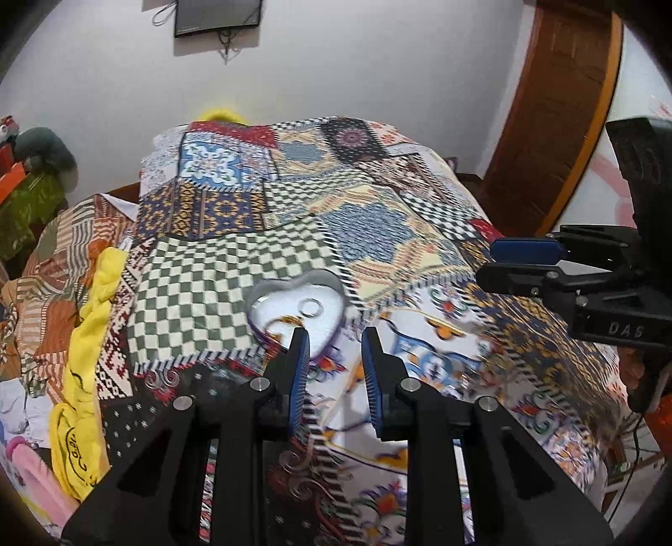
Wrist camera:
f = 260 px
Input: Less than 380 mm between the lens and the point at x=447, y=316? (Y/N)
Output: Y
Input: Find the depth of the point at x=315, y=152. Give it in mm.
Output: 643
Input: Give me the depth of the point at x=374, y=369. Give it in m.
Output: 0.088
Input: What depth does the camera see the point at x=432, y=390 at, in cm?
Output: 7.3
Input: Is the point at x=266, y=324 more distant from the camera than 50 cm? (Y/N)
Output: N
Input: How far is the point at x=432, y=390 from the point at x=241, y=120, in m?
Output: 1.397
